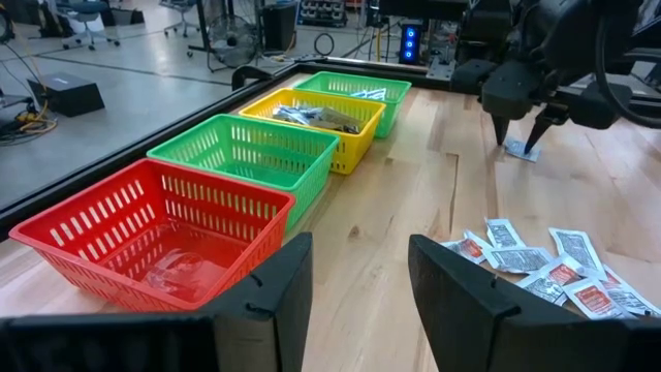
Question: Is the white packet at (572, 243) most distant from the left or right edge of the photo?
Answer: Left

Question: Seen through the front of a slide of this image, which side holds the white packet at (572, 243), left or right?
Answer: Right

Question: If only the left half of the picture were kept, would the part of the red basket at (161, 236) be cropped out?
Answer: No

